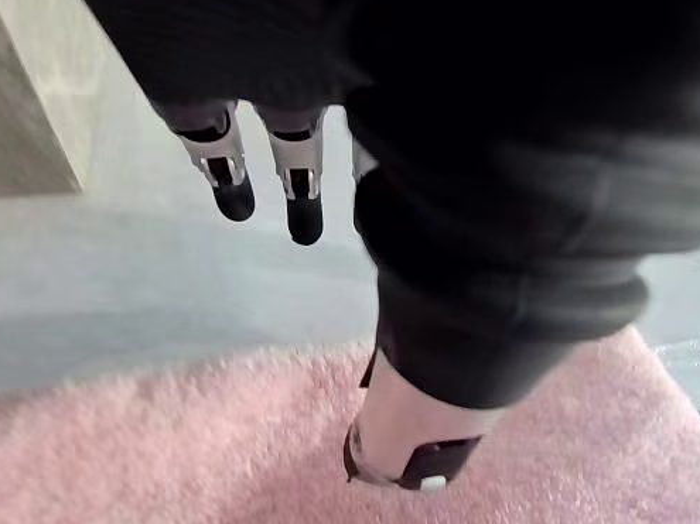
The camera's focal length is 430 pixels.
How far from the point at [502, 420] is the point at [630, 274] (inches)? Roughly is fine.
Answer:
About 4 inches.
How far apart, point to point, are the point at [314, 181] and the point at [605, 516] (inches)? Roughly is fine.
Answer:
About 6 inches.
I need to know which is nearer the camera, the point at [538, 188] or the point at [502, 420].
Answer:
The point at [538, 188].
From where the camera is, is the point at [630, 274] the more distant one compared to the point at [605, 516]?
Answer:
No.
Depth of the point at [426, 366] from the viewer (inches)? Roughly is fine.
Answer:
About 3 inches.
For this image, determine the depth of the point at [260, 102]. Measure in inches. Roughly is fine.
Answer:
About 4 inches.
Compute the depth of the point at [314, 181] in camera coordinates. Measure in inches. Roughly is fine.
Answer:
About 7 inches.
